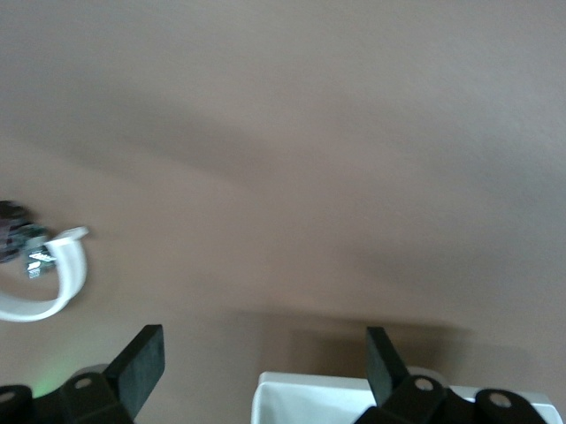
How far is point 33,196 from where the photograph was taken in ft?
1.109

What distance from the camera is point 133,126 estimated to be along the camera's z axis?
299mm

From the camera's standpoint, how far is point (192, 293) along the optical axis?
0.375 meters

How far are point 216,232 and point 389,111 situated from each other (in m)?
0.193

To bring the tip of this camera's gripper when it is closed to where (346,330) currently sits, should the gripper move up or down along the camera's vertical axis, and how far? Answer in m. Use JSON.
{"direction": "down", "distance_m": 0.066}

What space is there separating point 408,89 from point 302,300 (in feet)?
0.749

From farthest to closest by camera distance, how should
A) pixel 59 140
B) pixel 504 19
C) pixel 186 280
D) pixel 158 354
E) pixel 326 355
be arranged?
pixel 326 355, pixel 186 280, pixel 59 140, pixel 504 19, pixel 158 354

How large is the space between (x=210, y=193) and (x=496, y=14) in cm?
26.5

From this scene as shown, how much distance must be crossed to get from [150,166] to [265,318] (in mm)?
202

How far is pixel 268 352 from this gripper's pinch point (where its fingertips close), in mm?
261

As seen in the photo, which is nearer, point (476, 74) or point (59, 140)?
point (476, 74)

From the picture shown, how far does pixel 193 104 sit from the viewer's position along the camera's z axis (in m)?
0.286

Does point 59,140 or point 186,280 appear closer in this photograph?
point 59,140

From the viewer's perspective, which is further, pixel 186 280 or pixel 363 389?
pixel 186 280

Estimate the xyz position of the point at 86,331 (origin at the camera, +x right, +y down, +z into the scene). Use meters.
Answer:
(-0.243, 0.141, 0.414)

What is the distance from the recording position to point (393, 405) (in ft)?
0.301

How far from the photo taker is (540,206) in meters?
0.300

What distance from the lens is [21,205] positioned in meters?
0.343

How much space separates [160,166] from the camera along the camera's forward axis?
31.3 centimetres

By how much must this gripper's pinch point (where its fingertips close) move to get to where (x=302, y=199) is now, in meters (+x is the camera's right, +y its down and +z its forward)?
(0.025, -0.078, 0.152)

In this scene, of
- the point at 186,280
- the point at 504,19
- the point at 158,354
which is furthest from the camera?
the point at 186,280

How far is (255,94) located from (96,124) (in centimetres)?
14.5

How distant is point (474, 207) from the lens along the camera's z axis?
12.04 inches

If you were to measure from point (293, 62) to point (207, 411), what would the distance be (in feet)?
1.469

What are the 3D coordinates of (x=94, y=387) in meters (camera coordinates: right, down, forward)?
(-0.057, 0.051, 0.102)

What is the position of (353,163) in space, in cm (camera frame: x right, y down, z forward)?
(5.9, -4.5, 29.8)

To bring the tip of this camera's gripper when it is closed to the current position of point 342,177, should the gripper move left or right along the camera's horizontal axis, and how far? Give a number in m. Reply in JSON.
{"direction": "right", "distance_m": 0.061}
